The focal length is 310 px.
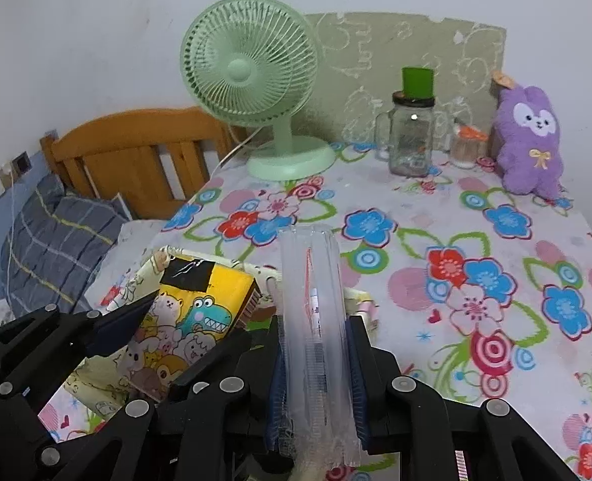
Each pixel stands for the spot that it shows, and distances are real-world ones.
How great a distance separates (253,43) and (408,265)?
13.99 inches

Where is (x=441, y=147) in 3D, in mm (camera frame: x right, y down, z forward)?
(304, -200, 581)

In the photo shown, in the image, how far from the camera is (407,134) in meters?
0.46

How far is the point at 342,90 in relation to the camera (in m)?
0.58

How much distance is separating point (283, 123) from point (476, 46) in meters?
0.41

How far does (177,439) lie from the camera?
2.52 inches

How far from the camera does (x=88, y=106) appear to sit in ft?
2.56

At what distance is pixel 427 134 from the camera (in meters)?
0.45

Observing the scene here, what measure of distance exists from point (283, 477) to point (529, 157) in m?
0.56

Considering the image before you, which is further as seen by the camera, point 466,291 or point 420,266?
point 420,266

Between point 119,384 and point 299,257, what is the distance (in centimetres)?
21.7

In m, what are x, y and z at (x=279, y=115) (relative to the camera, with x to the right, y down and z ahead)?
(-0.028, -0.195, 0.457)

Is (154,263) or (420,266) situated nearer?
(154,263)

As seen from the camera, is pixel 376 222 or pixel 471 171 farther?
pixel 471 171

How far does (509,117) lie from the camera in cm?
42.1

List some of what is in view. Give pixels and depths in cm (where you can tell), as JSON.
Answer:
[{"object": "green desk fan", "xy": [253, 74], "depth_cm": 38.8}, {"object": "glass mason jar", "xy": [411, 139]}, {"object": "clear plastic sleeve", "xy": [313, 300]}, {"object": "purple plush toy", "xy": [529, 145], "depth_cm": 39.8}, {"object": "table", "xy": [545, 305], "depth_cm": 26.5}]

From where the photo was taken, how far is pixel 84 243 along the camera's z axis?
76.5cm

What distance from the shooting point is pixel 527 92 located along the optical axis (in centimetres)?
41.6
